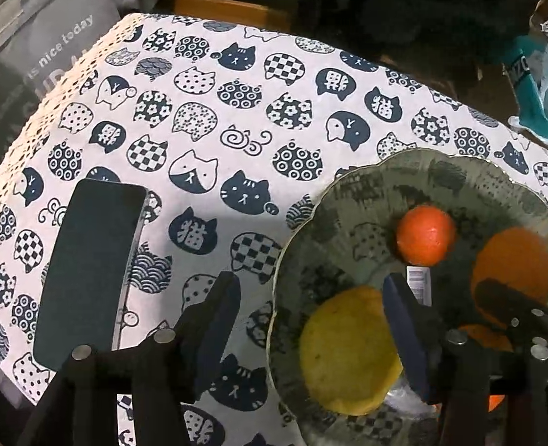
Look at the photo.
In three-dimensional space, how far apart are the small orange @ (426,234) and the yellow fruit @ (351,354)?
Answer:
4.2 inches
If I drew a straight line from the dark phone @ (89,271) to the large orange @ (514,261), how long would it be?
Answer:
11.3 inches
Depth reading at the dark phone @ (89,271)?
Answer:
7.7 inches
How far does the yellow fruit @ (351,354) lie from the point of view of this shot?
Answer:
5.4 inches
